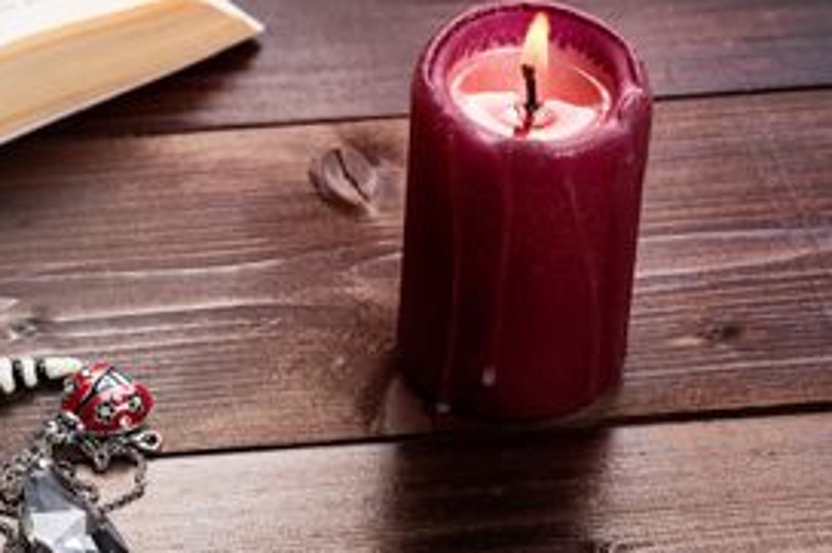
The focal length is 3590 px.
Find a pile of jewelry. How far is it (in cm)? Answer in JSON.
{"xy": [22, 487], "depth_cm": 91.1}
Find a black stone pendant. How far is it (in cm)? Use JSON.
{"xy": [71, 539], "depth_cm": 88.8}
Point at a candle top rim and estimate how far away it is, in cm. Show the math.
Pixel: (564, 38)
Edge pixels: (432, 38), (646, 74)
Size in the image = √((646 - 432)² + (74 - 38)²) = 217 px
Real size ≈ 5.3 cm
Depth = focal length × real size / size in the image = 3590 × 5.3 / 217 = 87.7 cm
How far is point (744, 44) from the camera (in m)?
1.036
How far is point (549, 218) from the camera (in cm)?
86.2
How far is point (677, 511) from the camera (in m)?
0.895
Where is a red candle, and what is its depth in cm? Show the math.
Pixel: (521, 212)
Edge pixels: (506, 417), (539, 1)
Size in the image = √((539 - 506)² + (417 - 1)²) = 417 px
Real size ≈ 10.2 cm
Depth = focal length × real size / size in the image = 3590 × 10.2 / 417 = 87.8 cm
